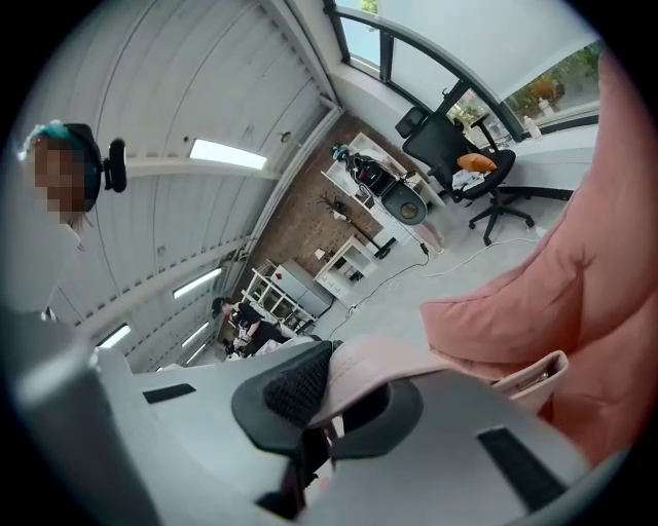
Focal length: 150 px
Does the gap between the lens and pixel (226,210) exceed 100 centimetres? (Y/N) Y.
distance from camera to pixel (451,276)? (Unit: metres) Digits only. 1.305
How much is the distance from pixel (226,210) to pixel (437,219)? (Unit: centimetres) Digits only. 421.4
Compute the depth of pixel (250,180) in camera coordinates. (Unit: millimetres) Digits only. 2875
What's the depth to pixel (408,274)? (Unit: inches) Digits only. 80.9
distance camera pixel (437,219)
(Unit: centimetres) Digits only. 240.1
